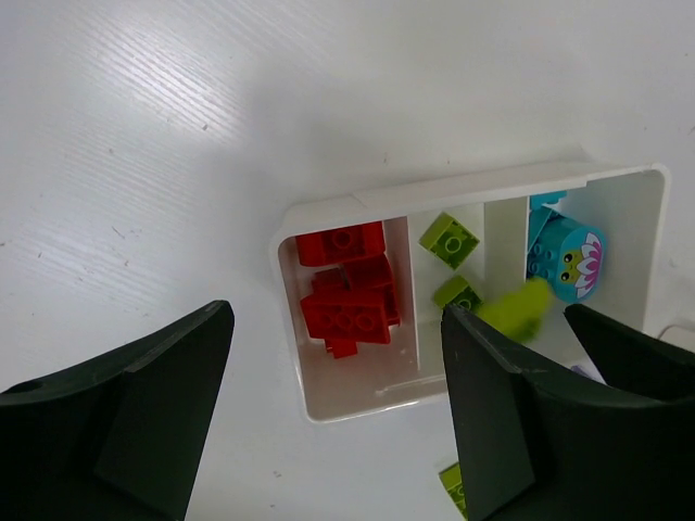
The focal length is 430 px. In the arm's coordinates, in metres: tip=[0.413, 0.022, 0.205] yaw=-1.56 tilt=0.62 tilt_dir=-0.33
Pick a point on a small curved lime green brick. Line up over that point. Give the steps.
Small curved lime green brick: pixel (447, 238)
Spot straight below the gripper: (285, 216)
Gap right in the picture ≈ 0.124 m
Gap up in the picture ≈ -0.018 m
Picture right, in the arm's axes = (cos(yaw), sin(yaw)) = (cos(-1.56), sin(-1.56)) = (0.011, -1.000)
Picture up, in the arm's axes = (-sin(yaw), cos(yaw)) = (1.000, 0.011)
Move = gap right × picture right + gap up × picture up = 0.124 × (0.011, -1.000) + (-0.018) × (1.000, 0.011) = (-0.017, -0.124) m
Goal = tip + move = (0.413, 0.022) + (-0.017, -0.124) = (0.396, -0.102) m
Distance to move = √((-0.017)² + (-0.124)²) = 0.125 m
Lined up to begin with (within 0.02 m)? 0.125 ≥ 0.02, so no
